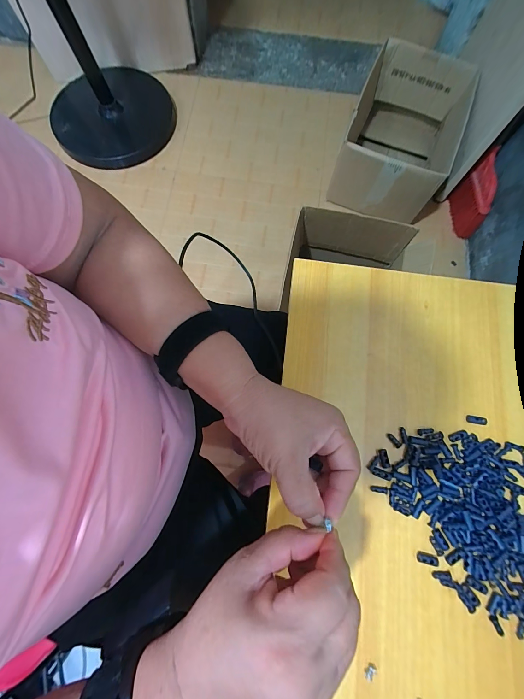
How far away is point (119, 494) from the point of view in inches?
8.07

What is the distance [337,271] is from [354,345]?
3.70 inches

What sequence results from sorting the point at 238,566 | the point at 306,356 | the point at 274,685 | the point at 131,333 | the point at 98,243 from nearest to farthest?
the point at 274,685, the point at 238,566, the point at 98,243, the point at 131,333, the point at 306,356

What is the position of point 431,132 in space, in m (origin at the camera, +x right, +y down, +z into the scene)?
(0.563, -0.724, 0.951)

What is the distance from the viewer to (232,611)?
0.527 ft

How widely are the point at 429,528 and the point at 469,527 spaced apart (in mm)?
35

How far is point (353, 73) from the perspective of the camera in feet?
3.430

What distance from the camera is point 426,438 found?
1.007 ft

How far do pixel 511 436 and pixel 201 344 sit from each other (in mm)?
341

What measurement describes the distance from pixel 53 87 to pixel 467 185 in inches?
57.74

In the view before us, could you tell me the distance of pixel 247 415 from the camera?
8.11 inches

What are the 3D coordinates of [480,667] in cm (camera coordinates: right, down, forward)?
(19.9, 28.9, 26.6)

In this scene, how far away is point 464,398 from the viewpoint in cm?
32.0

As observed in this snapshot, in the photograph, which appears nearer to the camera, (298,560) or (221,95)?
(298,560)

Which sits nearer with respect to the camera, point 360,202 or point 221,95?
point 360,202

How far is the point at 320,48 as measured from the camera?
1018 mm

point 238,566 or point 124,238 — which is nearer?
point 238,566

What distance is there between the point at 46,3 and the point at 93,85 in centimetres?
17.7

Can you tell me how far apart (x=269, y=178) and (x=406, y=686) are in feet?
3.714

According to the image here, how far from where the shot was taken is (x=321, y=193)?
942 mm

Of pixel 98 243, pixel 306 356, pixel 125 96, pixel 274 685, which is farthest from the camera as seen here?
pixel 125 96

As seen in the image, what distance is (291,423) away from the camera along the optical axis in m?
0.204

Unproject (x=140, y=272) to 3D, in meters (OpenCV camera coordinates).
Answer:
(-0.094, -0.060, 0.223)
